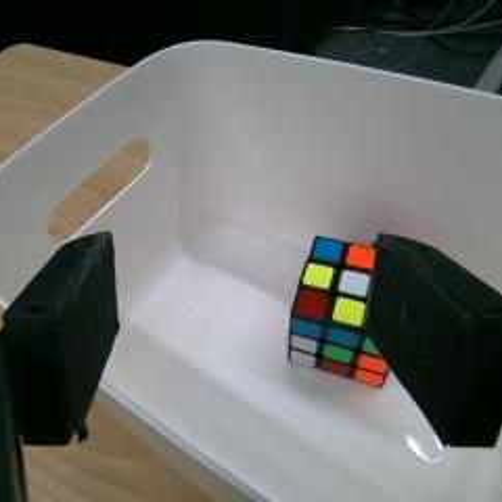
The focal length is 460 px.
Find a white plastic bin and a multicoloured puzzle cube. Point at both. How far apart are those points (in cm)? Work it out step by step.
White plastic bin: pixel (310, 147), depth ~ 26.4 cm
Multicoloured puzzle cube: pixel (331, 348), depth ~ 24.9 cm
Offset across the image ~ 11.4 cm
Depth offset = 26.4 - 24.9 = 1.5 cm
Distance = sqrt(offset across the image**2 + depth offset**2) = sqrt(11.4**2 + 1.5**2) = 11.5 cm
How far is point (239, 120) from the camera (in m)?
0.282
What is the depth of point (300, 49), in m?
1.733
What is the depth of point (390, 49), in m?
1.698
